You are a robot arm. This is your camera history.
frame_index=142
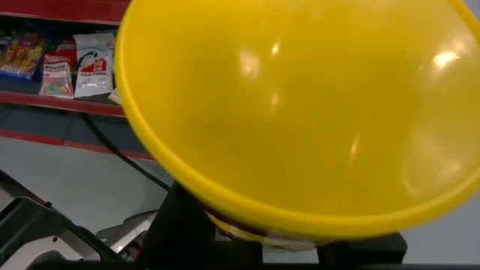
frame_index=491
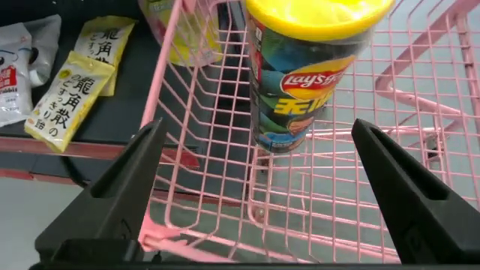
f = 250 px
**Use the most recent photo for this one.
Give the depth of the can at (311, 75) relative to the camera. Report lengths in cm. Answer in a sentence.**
The photo places the can at (311, 75) at a depth of 12.8 centimetres.

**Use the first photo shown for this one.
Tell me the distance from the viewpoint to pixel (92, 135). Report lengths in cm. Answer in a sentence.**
Pixel (92, 135) has a depth from the camera of 122.4 centimetres.

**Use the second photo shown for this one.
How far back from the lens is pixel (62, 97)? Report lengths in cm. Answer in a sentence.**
The distance from the camera to pixel (62, 97) comes out to 48.0 centimetres.

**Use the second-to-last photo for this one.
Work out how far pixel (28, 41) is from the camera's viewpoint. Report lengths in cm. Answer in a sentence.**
The distance from the camera to pixel (28, 41) comes out to 88.2 centimetres.

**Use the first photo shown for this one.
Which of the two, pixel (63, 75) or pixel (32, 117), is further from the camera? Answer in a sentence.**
From the camera's viewpoint, the farther of pixel (63, 75) and pixel (32, 117) is pixel (32, 117).

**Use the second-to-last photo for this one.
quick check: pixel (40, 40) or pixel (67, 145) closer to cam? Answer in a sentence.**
Of pixel (40, 40) and pixel (67, 145), the shallower in depth is pixel (40, 40).

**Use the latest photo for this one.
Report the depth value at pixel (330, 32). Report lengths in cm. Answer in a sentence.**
The distance between the lens and pixel (330, 32) is 9.7 centimetres.

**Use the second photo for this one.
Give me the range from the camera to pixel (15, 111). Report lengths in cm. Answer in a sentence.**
The range from the camera to pixel (15, 111) is 50.4 centimetres.

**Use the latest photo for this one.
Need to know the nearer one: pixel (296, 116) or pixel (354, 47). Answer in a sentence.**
Between pixel (296, 116) and pixel (354, 47), the lens is nearest to pixel (354, 47).

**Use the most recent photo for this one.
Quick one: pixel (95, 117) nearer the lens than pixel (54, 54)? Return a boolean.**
True

